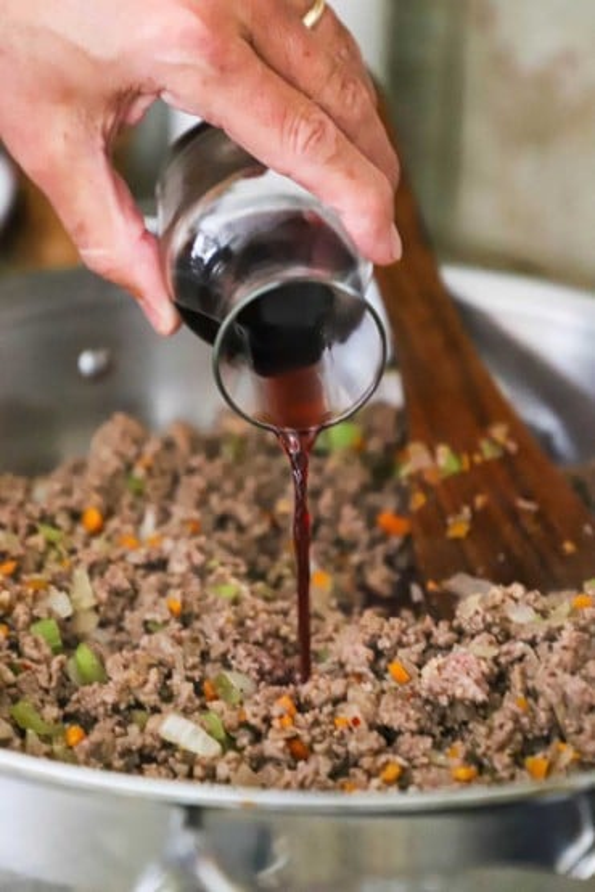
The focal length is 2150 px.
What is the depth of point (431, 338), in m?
0.86
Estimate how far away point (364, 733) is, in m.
0.66
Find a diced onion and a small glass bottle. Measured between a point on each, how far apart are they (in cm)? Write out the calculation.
Diced onion: at (188, 736), depth: about 66.2 cm
Small glass bottle: at (267, 285), depth: about 64.5 cm
Offset across the image: about 14.0 cm
Depth offset = 66.2 - 64.5 = 1.7 cm
Distance = sqrt(offset across the image^2 + depth offset^2) = sqrt(14.0^2 + 1.7^2) = 14.1 cm
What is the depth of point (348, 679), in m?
0.69
